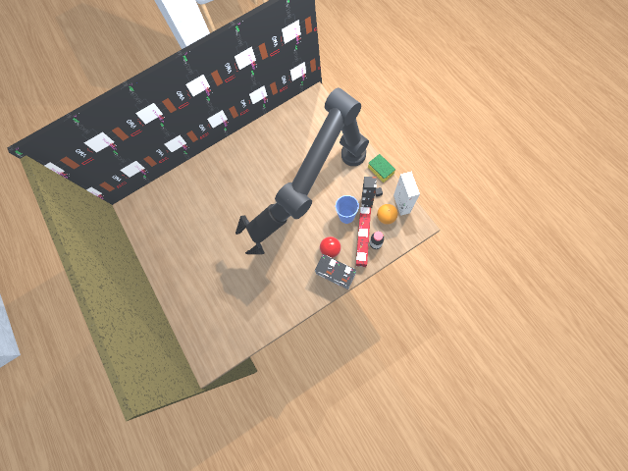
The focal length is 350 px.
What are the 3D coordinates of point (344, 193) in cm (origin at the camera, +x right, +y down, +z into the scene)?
(11.7, -15.7, 130.9)

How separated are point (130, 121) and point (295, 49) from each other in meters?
0.617

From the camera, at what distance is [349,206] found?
1.258 meters

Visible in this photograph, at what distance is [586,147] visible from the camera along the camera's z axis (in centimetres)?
209.0

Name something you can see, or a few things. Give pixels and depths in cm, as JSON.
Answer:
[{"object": "sponge", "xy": [381, 168], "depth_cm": 128.4}, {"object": "cup", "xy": [346, 208], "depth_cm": 127.7}, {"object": "box", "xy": [363, 236], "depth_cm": 120.7}]

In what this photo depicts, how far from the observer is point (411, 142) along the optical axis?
2199mm

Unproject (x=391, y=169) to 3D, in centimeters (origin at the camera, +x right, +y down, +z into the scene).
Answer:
(28.4, -24.4, 127.9)

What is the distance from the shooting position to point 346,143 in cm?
123.2

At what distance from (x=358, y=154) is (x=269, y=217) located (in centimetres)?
46.0

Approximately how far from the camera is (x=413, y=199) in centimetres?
113.5

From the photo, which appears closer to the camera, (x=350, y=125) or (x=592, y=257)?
(x=350, y=125)

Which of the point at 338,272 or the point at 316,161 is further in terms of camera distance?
the point at 338,272

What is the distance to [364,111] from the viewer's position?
229.4 cm

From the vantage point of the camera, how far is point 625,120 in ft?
6.953

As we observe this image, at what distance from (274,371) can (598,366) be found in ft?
5.433

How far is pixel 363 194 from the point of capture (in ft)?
3.844

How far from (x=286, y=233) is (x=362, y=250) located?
292 millimetres

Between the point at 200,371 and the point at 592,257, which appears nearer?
the point at 200,371
